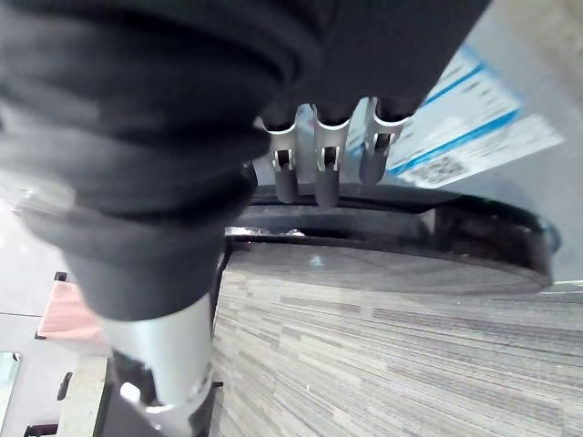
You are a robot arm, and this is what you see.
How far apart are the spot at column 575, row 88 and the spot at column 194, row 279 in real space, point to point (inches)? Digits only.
6.2
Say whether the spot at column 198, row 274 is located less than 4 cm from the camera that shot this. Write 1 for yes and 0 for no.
0
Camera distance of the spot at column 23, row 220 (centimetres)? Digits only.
5.6
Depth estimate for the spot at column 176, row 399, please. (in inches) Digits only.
3.4
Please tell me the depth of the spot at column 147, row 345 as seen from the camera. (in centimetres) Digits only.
7.5
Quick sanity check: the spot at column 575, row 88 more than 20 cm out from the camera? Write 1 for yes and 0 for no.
0
